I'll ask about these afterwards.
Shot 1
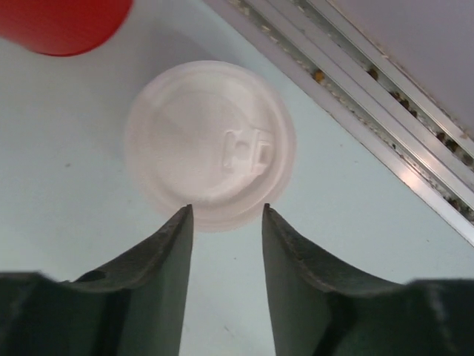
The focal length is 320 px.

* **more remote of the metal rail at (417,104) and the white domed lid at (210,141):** metal rail
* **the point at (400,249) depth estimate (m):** 0.229
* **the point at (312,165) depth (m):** 0.218
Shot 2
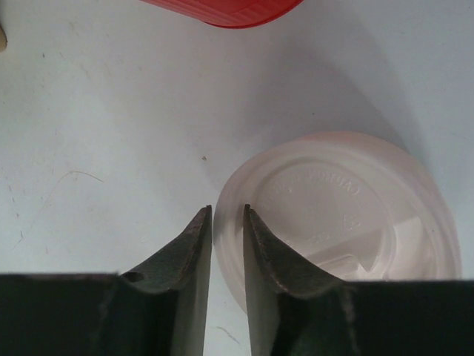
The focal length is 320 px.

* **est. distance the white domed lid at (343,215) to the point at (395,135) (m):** 0.043
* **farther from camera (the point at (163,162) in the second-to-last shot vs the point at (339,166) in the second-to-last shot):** point at (339,166) in the second-to-last shot
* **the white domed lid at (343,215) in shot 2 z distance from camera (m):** 0.145
